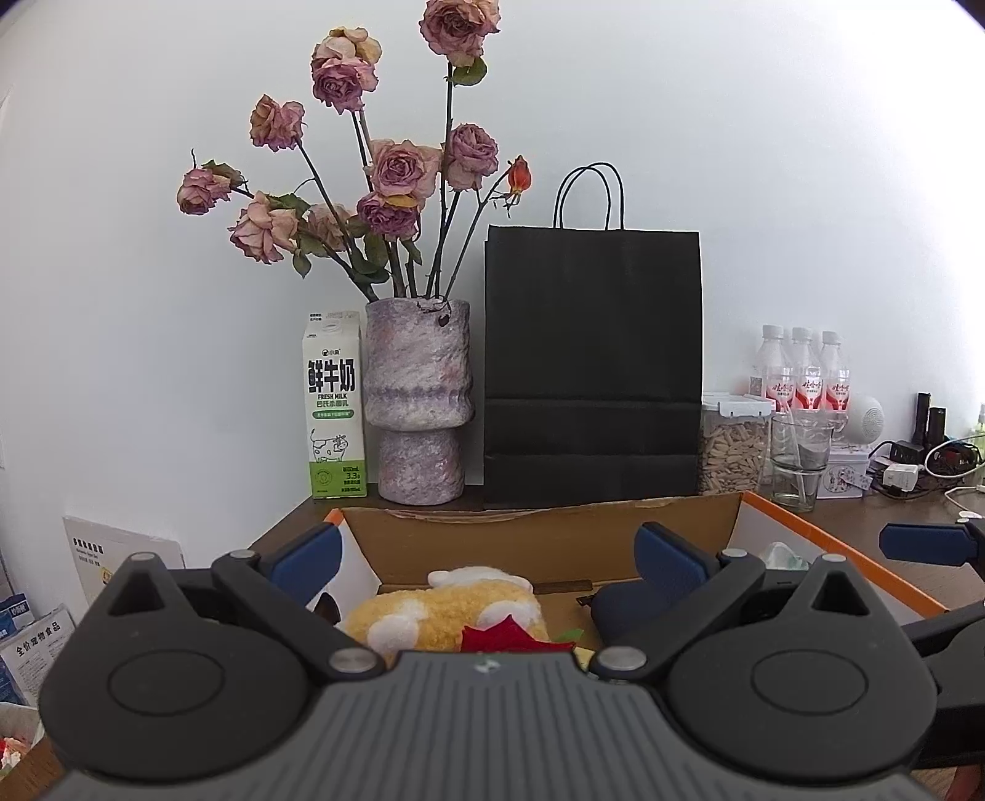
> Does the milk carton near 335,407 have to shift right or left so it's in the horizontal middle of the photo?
right
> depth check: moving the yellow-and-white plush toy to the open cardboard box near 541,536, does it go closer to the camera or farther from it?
farther
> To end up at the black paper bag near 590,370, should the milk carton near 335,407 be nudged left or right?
right
